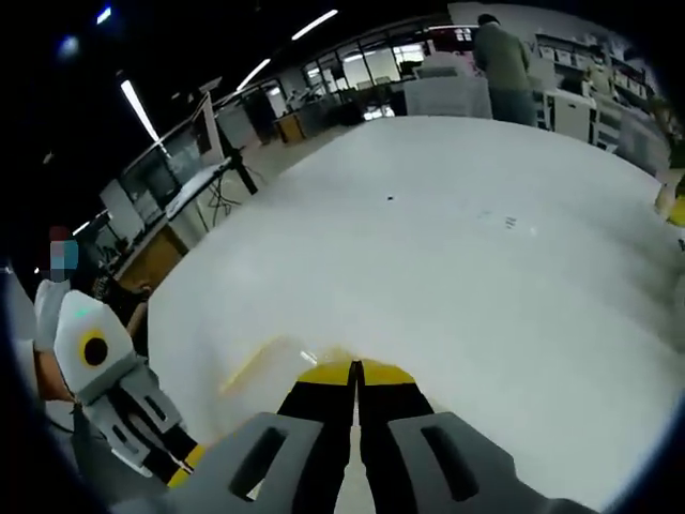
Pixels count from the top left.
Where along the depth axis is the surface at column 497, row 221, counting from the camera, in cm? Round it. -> That's 28cm.
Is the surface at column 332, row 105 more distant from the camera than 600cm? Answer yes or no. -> no
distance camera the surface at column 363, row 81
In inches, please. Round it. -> The depth is 151in.
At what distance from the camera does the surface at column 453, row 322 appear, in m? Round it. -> I'd say 0.21m.
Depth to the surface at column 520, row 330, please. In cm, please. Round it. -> Roughly 17cm from the viewpoint.
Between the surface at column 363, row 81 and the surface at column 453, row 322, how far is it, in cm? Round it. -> Around 540cm, point to point.
